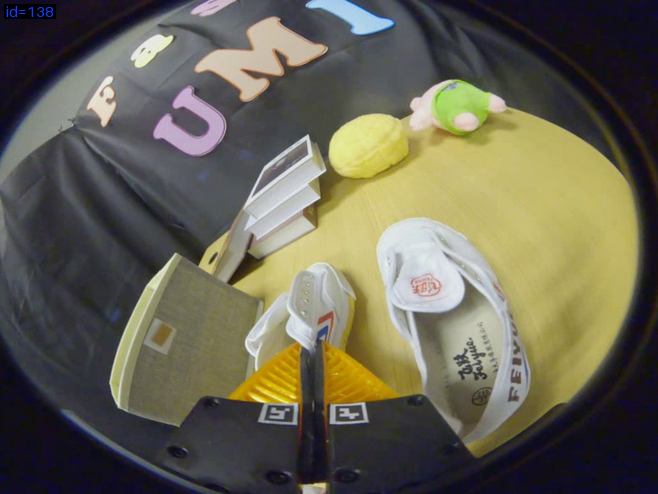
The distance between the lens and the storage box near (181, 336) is 21 centimeters.
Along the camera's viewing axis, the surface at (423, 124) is 33 centimeters out.
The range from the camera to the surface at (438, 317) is 15 centimeters.
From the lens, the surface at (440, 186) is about 28 centimeters away.
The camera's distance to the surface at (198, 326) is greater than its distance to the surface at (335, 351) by 12 centimeters.
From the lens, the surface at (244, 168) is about 84 centimeters away.
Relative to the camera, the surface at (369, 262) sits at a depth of 28 centimeters.
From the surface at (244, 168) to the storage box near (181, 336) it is 82 centimeters.
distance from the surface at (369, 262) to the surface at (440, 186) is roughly 16 centimeters
